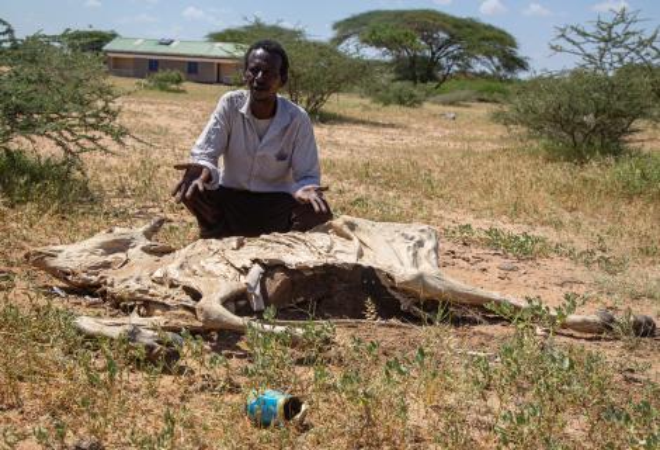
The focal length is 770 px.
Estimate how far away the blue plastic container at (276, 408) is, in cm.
253.9
